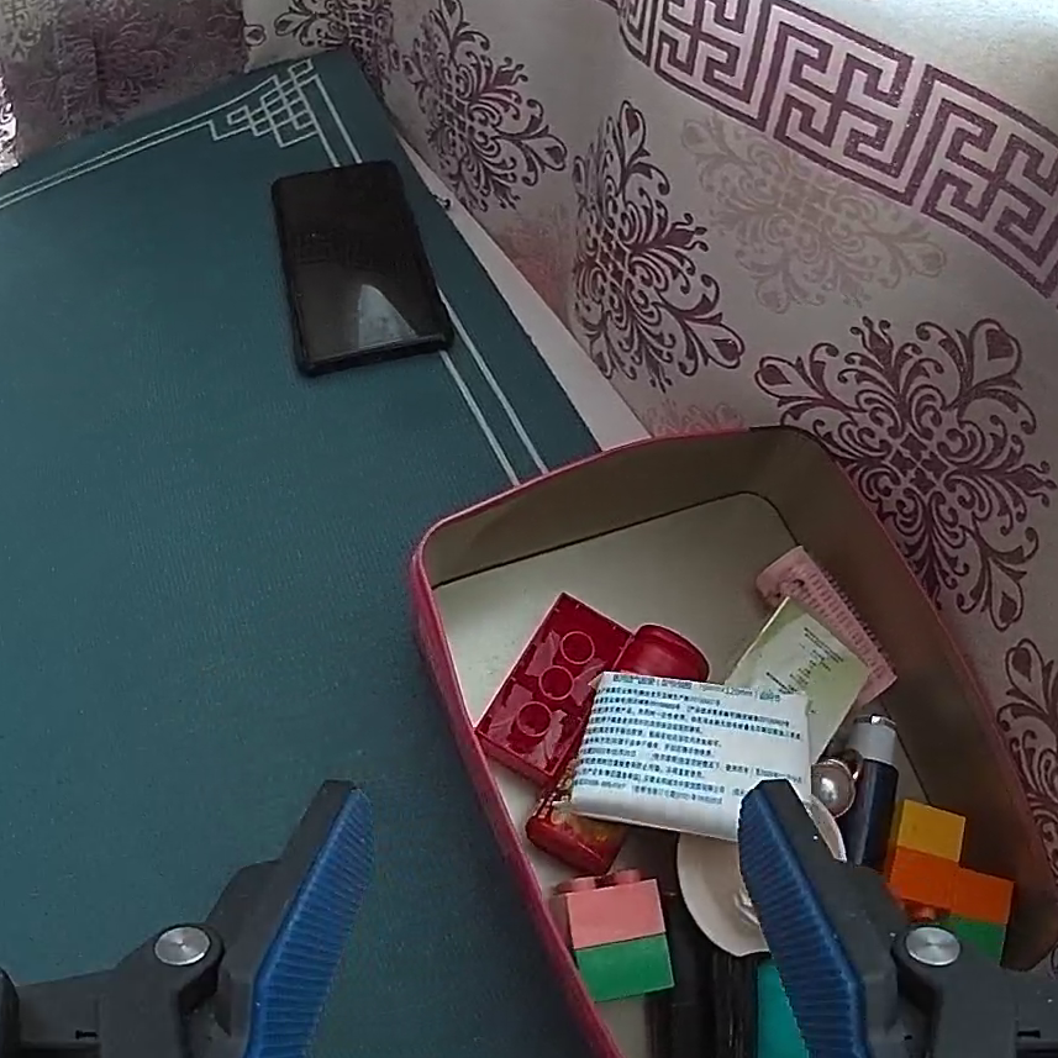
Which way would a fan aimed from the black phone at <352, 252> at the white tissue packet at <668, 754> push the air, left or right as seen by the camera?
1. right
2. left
1
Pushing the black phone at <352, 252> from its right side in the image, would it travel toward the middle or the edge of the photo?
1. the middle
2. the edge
2
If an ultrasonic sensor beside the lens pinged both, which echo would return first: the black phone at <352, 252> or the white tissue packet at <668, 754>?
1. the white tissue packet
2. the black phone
1
